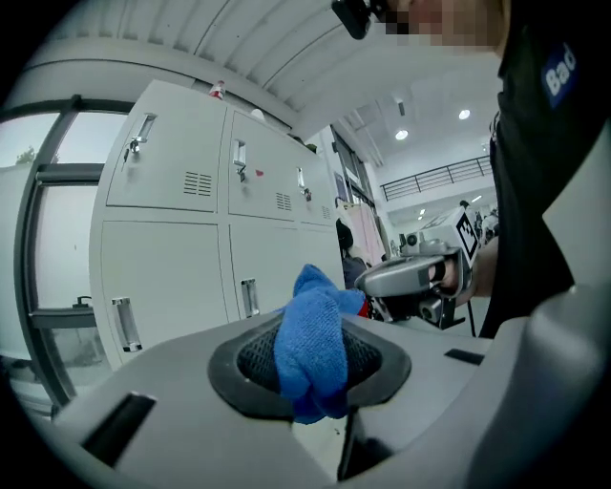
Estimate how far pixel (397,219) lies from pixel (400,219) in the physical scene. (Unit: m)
About 0.14 meters apart.
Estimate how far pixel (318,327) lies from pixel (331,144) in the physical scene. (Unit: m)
About 2.90 meters apart.
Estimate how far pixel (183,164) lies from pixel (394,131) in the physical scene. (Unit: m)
About 6.23 meters apart.
